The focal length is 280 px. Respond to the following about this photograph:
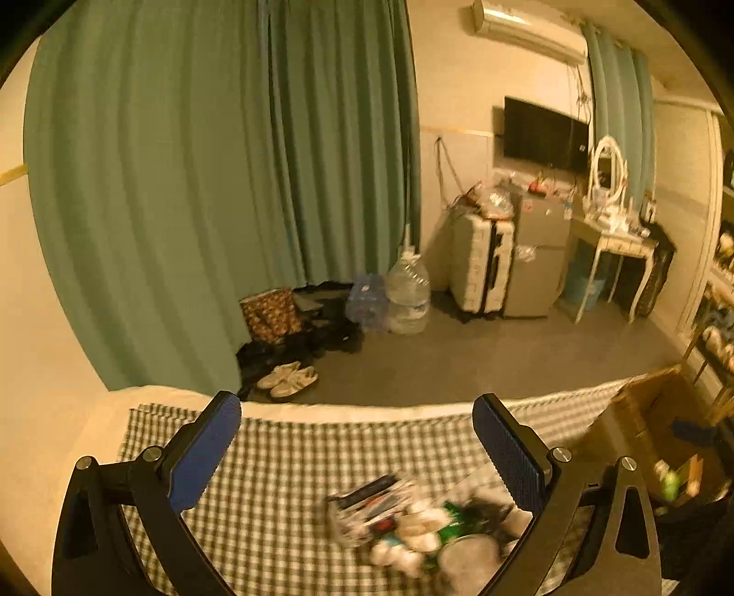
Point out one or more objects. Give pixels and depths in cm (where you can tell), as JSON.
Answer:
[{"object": "small fridge", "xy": [536, 256], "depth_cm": 136.9}, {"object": "water jug", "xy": [406, 293]}, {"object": "suitcase", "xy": [482, 266], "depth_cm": 144.0}]

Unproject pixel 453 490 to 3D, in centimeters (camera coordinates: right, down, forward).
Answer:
(13.0, 23.5, 30.9)

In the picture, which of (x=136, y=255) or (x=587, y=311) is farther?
(x=587, y=311)

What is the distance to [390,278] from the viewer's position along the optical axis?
1486 millimetres

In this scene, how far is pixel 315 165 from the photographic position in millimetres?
1648

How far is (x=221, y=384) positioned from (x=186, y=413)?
0.686m

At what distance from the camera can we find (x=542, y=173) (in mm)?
1425

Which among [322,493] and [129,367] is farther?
[129,367]

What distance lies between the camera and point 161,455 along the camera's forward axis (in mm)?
62

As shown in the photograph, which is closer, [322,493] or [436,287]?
[322,493]

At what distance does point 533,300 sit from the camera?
5.002ft

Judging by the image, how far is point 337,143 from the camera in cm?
157.1

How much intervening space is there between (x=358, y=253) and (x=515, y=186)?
1.146 m

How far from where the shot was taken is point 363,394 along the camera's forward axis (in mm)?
1218

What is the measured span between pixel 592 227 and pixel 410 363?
4.783ft

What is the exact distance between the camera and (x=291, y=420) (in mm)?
412

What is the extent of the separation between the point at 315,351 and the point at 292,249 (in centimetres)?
81.8

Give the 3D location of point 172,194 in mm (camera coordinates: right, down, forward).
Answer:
(-614, -402, 736)
